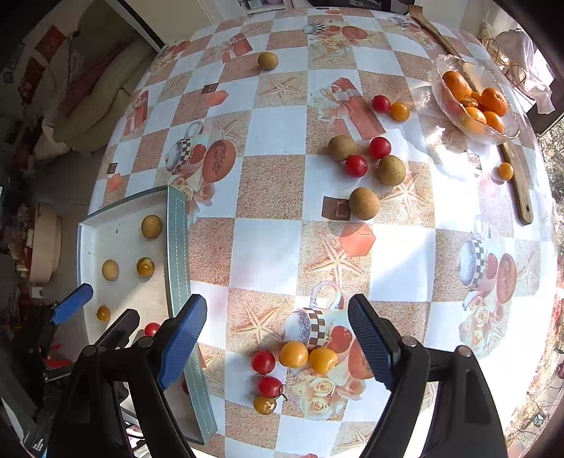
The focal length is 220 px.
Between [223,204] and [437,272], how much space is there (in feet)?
0.704

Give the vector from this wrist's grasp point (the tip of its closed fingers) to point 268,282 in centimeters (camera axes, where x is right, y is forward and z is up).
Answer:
(-0.8, 6.1, -0.1)

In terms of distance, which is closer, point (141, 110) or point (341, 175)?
point (341, 175)

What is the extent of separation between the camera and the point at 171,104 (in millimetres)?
259

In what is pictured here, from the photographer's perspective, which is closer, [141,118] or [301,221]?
[301,221]

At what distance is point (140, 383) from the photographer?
0.049m

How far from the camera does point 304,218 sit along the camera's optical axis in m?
0.190

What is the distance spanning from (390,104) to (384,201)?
0.349ft

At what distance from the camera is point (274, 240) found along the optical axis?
7.62 inches

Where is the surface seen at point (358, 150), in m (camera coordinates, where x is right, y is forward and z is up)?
(0.078, 0.184, 0.086)

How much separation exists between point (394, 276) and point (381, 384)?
10.4 cm

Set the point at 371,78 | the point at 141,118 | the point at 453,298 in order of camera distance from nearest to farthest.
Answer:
the point at 453,298, the point at 371,78, the point at 141,118

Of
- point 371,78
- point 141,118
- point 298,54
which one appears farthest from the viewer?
point 141,118

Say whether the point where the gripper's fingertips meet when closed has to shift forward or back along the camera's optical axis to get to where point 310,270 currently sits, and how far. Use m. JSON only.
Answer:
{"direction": "forward", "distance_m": 0.054}

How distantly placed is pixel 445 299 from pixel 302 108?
24.0 cm

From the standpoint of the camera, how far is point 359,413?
0.497 feet

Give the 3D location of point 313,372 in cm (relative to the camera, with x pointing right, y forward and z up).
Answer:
(3.4, 17.0, -12.1)

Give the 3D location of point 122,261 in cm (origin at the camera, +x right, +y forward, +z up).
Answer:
(-20.4, 23.4, -2.8)

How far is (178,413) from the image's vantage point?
0.632ft

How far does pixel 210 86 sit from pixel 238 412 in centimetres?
41.8

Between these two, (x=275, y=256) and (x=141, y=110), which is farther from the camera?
(x=141, y=110)

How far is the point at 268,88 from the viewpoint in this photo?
0.218 meters

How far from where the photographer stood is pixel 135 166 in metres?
0.258

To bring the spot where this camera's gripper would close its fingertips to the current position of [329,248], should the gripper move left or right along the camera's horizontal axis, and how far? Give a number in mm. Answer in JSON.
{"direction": "right", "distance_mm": 44}

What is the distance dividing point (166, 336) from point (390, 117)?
0.258 metres

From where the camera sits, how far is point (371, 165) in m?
0.179

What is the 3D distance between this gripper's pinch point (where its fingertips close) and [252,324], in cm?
7.6
